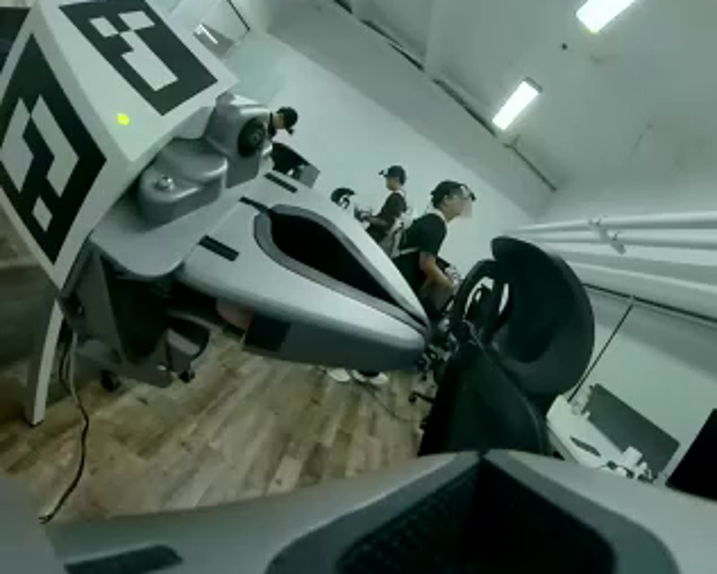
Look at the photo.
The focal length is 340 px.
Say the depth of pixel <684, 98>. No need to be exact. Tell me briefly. It's about 5 ft away.
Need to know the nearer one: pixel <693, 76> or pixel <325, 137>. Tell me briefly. Looks like pixel <693, 76>.
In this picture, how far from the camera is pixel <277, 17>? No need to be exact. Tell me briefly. 15 ft from the camera.
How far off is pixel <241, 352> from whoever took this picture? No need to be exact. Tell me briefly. About 7 ft from the camera.
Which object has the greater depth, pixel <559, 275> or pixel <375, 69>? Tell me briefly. Pixel <375, 69> sits farther back.
